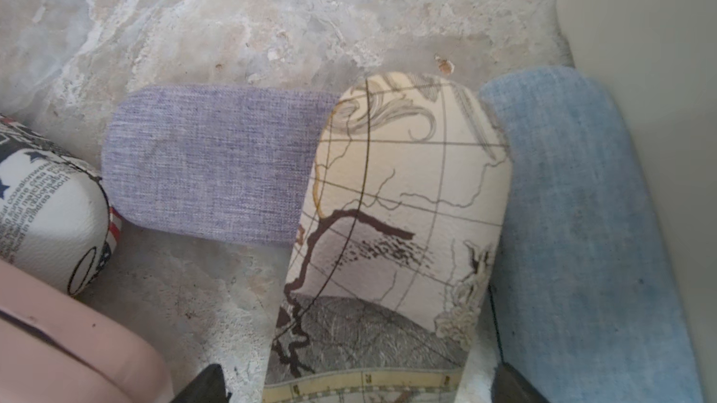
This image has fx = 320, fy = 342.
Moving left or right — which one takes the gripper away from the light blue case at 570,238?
left
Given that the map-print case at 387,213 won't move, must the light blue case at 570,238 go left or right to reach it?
left
